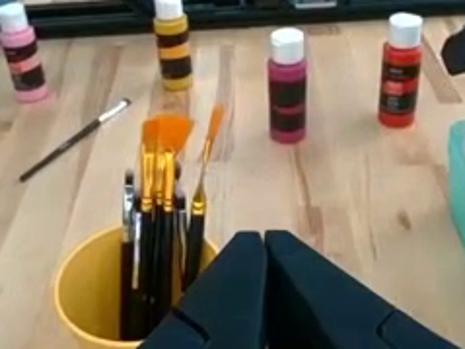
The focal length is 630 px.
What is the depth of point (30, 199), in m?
0.526
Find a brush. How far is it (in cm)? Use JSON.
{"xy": [220, 110], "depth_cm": 61.5}
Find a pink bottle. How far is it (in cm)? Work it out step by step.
Position in the image: (16, 36)
Opposite edges: (8, 3), (34, 101)
Size in the image = sqrt((34 - 8)**2 + (101 - 3)**2) = 101 px
Physical size ~ 10.2 cm
Distance = focal length * physical size / size in the image = 630 * 10.2 / 101 = 63.6 cm
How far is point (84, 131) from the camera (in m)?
0.604
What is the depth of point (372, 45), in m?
0.711
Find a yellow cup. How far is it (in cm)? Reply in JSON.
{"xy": [86, 283], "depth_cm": 32.1}
